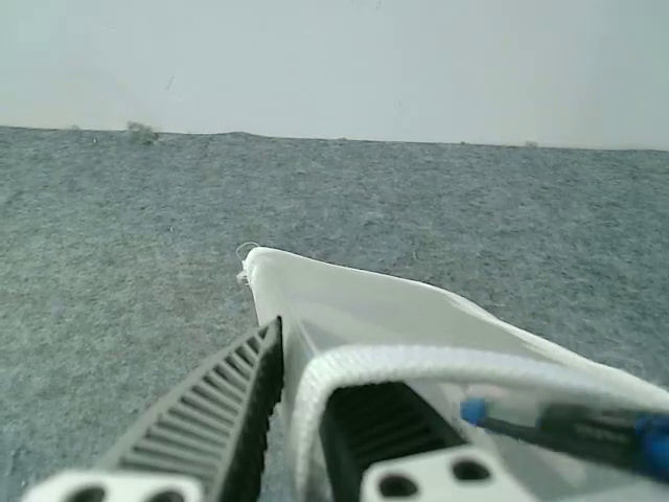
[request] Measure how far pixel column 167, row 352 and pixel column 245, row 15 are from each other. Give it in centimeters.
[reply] It's about 35.0 cm.
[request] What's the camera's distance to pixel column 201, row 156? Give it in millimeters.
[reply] Close to 524 mm.
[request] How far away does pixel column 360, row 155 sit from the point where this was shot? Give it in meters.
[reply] The depth is 0.524 m.
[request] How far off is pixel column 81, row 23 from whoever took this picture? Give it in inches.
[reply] Somewhere near 19.9 in.
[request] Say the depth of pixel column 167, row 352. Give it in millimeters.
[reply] It's 336 mm away.
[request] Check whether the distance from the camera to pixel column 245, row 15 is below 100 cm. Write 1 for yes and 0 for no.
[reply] 1
